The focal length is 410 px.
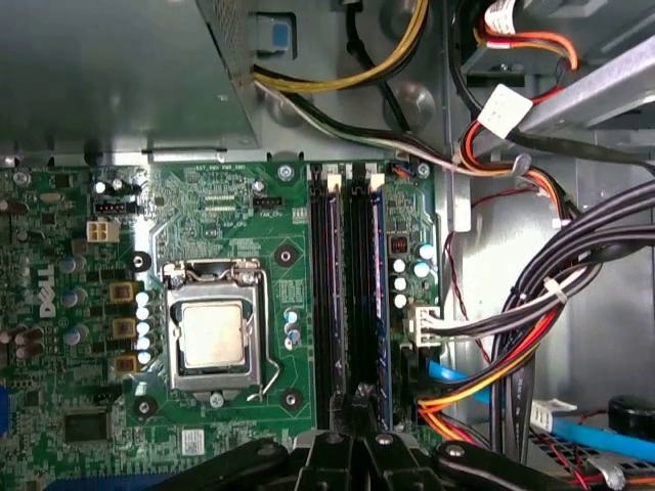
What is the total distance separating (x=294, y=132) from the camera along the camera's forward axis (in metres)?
0.221

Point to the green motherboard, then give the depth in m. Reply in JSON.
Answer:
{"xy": [205, 193], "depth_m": 0.209}

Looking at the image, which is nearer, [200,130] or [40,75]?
[40,75]

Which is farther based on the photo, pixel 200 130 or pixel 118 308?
pixel 118 308

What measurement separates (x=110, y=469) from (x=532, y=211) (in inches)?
10.65

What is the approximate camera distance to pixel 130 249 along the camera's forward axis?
0.206 m

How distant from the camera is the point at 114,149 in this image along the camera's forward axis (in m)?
0.208

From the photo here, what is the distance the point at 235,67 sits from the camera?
0.138 meters

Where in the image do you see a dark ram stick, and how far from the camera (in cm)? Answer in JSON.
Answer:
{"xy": [367, 285], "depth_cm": 20.5}

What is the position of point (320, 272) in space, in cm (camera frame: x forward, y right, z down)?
(20.9, -0.3, 1.1)

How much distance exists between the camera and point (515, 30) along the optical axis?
172 mm

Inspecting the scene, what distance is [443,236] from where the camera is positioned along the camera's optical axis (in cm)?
22.5

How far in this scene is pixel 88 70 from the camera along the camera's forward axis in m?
0.118

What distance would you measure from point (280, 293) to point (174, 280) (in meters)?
0.054

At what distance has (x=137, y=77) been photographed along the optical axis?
0.123m

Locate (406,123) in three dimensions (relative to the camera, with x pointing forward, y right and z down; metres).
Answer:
(0.226, 0.045, -0.072)

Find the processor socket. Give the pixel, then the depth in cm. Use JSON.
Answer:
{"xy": [213, 336], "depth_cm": 20.3}

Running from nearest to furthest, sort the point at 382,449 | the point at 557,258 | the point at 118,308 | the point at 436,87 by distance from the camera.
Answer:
the point at 382,449
the point at 557,258
the point at 118,308
the point at 436,87

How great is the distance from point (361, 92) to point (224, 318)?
0.467ft

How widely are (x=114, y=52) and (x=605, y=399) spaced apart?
0.980 ft
